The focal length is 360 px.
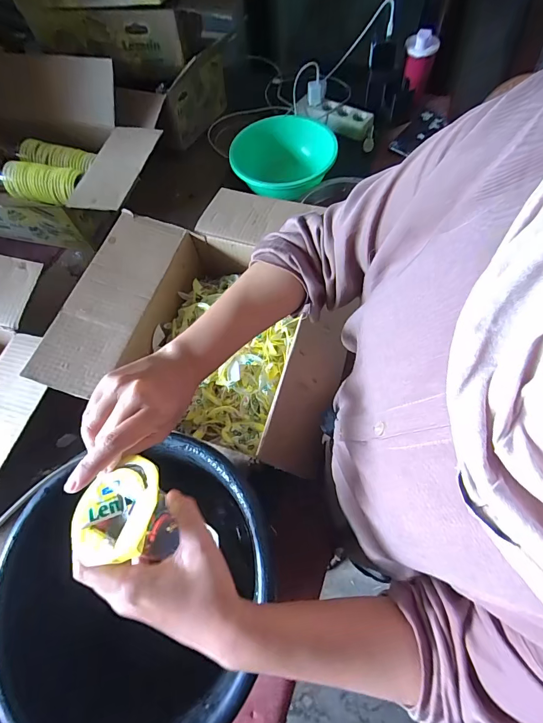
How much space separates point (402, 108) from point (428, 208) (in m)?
0.914

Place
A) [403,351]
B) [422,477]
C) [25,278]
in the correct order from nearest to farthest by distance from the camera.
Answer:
[422,477] → [403,351] → [25,278]

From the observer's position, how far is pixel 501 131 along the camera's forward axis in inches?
8.62

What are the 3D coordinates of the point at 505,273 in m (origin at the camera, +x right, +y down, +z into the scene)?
(0.122, -0.046, 0.189)

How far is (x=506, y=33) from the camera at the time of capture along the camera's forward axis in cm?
117.2

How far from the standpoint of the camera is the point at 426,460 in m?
0.234

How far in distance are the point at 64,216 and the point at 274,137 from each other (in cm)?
48.7

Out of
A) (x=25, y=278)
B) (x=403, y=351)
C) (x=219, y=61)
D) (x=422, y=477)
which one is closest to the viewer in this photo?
(x=422, y=477)

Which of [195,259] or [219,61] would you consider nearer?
[195,259]

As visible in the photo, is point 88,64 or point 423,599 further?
point 88,64

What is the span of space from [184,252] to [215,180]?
0.355 m

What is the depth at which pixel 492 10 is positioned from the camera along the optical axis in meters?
1.229

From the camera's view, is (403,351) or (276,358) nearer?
(403,351)

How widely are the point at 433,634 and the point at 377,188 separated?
354mm

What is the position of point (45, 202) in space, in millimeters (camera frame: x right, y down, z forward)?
(-468, -330, 751)

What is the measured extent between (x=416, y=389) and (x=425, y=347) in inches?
1.17

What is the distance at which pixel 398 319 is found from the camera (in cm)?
26.3

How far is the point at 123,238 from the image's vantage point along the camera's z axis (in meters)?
0.621

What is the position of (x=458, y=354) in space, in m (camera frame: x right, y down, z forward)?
(0.104, -0.004, 0.202)

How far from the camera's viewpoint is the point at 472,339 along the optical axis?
0.646ft

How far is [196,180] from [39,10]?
1.473 ft

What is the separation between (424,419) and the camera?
0.241m

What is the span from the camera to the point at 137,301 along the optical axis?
1.900 ft
